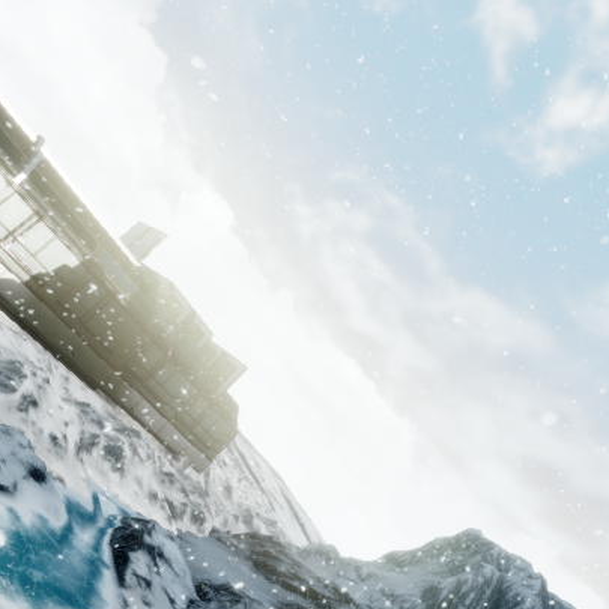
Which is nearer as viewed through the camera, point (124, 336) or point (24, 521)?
point (24, 521)

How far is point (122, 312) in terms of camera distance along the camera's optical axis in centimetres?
1646

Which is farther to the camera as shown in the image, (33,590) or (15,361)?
(15,361)

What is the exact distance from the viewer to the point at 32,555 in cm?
693

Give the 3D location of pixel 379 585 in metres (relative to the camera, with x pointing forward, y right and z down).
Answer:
(30.74, 4.34, 17.32)

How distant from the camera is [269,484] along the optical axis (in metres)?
48.8

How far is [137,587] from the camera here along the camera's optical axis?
8378mm

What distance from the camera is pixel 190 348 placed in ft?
62.4

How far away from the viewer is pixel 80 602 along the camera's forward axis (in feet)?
23.1

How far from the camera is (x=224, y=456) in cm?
3551

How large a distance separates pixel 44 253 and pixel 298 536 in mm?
36740

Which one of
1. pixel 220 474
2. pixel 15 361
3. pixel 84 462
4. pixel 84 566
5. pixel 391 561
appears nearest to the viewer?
pixel 84 566

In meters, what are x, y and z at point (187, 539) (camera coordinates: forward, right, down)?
(14.45, -3.68, 7.20)

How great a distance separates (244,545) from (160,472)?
4692mm

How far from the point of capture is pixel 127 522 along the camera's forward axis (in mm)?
10833

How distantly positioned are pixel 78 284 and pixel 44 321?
5.27 ft

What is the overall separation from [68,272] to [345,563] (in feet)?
88.3

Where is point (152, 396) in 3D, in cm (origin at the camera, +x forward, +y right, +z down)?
(1844, -611, 365)

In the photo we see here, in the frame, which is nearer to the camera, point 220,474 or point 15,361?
point 15,361

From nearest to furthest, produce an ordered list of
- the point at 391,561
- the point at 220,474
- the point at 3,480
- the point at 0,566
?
the point at 0,566 < the point at 3,480 < the point at 220,474 < the point at 391,561

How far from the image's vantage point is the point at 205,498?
57.5 ft

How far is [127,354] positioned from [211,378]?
515 cm

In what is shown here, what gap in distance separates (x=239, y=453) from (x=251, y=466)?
5.46ft
